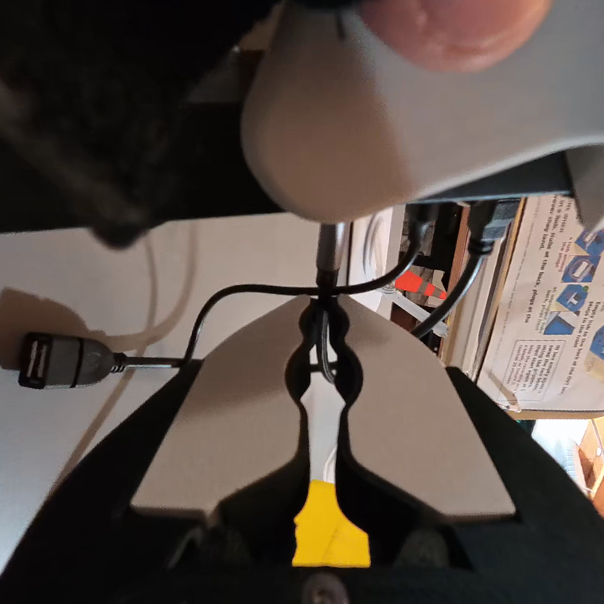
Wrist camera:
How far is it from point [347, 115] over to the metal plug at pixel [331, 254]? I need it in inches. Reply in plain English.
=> The direct distance between point [347, 115] and the metal plug at pixel [331, 254] works out to 2.9 inches.
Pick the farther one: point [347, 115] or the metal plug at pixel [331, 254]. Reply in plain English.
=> Of point [347, 115] and the metal plug at pixel [331, 254], the one sitting further away is the metal plug at pixel [331, 254].
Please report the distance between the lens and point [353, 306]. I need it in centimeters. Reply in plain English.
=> The range from the camera to point [353, 306] is 12.0 centimeters.
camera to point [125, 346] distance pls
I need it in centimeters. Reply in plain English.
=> From the viewpoint of this photo, point [125, 346] is 17.4 centimeters away.
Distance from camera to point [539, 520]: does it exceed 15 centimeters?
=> No
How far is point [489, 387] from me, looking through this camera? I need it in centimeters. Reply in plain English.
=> In camera coordinates, point [489, 387] has a depth of 42.3 centimeters.
